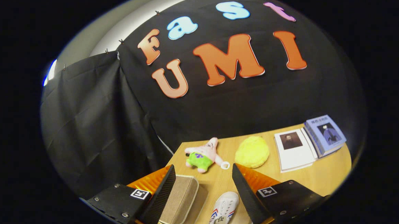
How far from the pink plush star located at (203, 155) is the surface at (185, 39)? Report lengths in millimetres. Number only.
895
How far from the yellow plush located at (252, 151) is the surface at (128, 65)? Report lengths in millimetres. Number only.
1394
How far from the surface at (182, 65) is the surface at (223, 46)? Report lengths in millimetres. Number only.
331
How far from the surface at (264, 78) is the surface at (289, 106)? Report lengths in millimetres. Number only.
285
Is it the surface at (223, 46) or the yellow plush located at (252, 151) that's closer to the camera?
yellow plush located at (252, 151)
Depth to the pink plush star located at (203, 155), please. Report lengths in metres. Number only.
0.568
